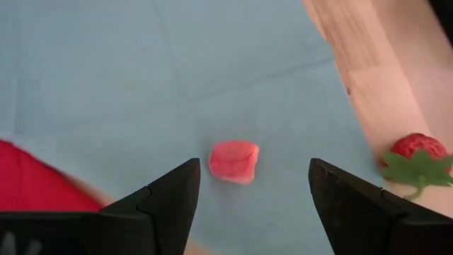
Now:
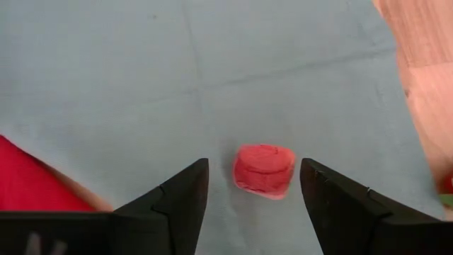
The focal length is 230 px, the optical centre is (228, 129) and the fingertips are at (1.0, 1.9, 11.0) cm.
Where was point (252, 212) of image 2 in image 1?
[227, 195]
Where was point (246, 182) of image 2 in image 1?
[218, 168]
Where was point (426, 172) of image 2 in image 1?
[369, 153]
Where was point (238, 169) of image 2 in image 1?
[213, 161]
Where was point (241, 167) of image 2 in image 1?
[215, 159]
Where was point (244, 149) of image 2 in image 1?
[217, 145]
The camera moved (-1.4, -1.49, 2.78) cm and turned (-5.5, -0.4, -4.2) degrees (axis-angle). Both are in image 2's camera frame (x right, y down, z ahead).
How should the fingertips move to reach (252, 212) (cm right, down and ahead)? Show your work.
Same point in image 1: (227, 195)
Lens distortion: small
With the camera's turn undone = (227, 195) rotated by (5.5, 0.4, 4.2) degrees = (225, 172)
Disparity in y = 172 − 212 = -40 px
Pixels from centre = 172 − 129 = 43 px
Depth = (focal length × move down − pixels from centre × move ahead) ÷ disparity = (230 × (-1.49) − 43 × 2.78) ÷ (-40) = (-342.7 − 119.54) ÷ (-40) = -462.24 ÷ (-40) = 11.6 cm
Right of the camera = (x − centre x) × depth ÷ focal length = (252 − 228) × 11.6 ÷ 230 = 1.2 cm
Down from the camera = (y − centre y) × depth ÷ focal length = (212 − 129) × 11.6 ÷ 230 = 4.2 cm
Offset = (right, down, depth) − fingertips = (1.2, 4.2, 11.6) − (1.0, 1.9, 11.0) = (0.2, 2.3, 0.6) cm
Between the fingers? no
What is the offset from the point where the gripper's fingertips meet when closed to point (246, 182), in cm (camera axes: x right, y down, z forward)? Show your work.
Same point in image 1: (218, 168)
Lens distortion: small
With the camera's turn undone = (218, 168) rotated by (5.5, 0.4, 4.2) degrees = (218, 145)
Disparity in y = 145 − 182 = -37 px
Pixels from centre = 145 − 129 = 16 px
Depth = (focal length × move down − pixels from centre × move ahead) ÷ disparity = (230 × (-1.49) − 16 × 2.78) ÷ (-37) = (-342.7 − 44.48) ÷ (-37) = -387.18 ÷ (-37) = 10.5 cm
Right of the camera = (x − centre x) × depth ÷ focal length = (246 − 228) × 10.5 ÷ 230 = 0.8 cm
Down from the camera = (y − centre y) × depth ÷ focal length = (182 − 129) × 10.5 ÷ 230 = 2.4 cm
Offset = (right, down, depth) − fingertips = (0.8, 2.4, 10.5) − (1.0, 1.9, 11.0) = (-0.2, 0.5, -0.5) cm
Between the fingers? yes
